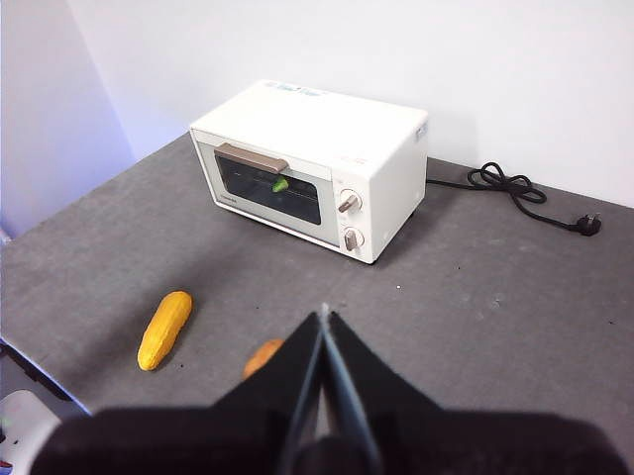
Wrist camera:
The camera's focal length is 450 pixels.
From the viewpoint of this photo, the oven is 73.9 cm away.
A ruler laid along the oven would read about 42.5 cm.
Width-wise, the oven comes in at 26.5 cm.
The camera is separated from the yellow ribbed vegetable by 66.1 cm.
